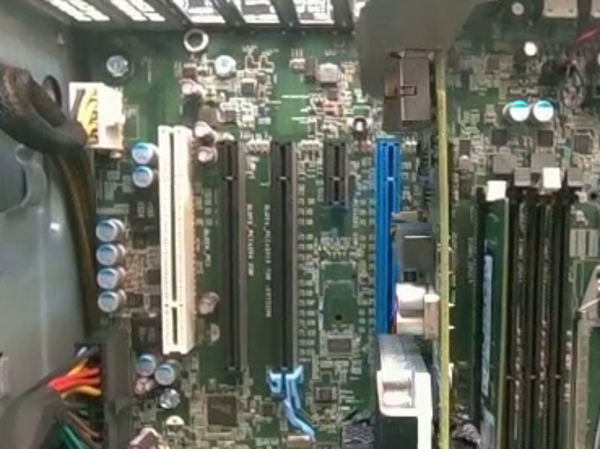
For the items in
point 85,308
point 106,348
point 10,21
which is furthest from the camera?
point 85,308

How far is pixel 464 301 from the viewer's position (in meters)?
0.252

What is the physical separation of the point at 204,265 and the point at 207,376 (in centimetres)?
4.5

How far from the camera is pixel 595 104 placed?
0.802ft

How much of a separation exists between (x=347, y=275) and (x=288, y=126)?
6.4 centimetres

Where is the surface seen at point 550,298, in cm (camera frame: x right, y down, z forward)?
(10.1, 3.0, 24.8)

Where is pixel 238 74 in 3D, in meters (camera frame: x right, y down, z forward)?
(-0.023, -0.059, 0.257)

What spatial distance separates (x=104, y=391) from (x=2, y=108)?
0.106 meters

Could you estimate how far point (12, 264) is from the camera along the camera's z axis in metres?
0.219

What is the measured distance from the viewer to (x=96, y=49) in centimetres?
26.0

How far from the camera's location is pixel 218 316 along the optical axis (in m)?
0.260

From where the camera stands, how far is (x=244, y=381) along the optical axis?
10.28 inches

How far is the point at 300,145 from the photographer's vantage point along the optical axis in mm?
256

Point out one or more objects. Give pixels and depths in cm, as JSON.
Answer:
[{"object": "gpu", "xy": [410, 433], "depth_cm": 11.9}, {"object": "motherboard", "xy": [288, 272], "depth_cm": 25.6}]

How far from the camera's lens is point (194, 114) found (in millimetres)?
259

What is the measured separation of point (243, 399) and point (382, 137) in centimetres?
11.9

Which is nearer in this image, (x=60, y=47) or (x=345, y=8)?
(x=345, y=8)

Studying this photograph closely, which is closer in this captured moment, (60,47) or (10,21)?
(10,21)
